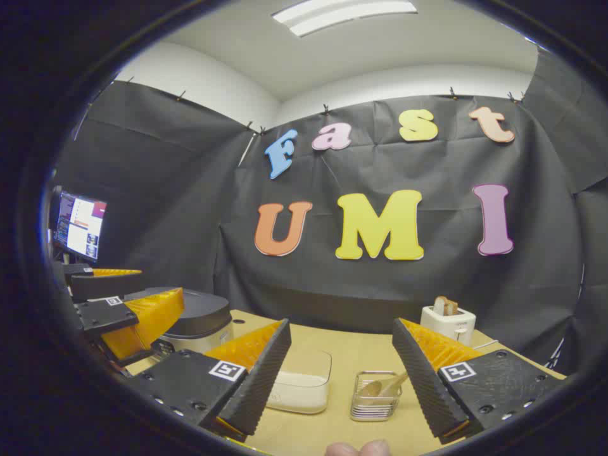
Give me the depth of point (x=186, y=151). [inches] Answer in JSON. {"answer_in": 43.0}
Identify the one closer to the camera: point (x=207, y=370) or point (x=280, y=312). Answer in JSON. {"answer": "point (x=207, y=370)"}
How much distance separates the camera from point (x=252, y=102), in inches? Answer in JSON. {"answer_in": 68.0}
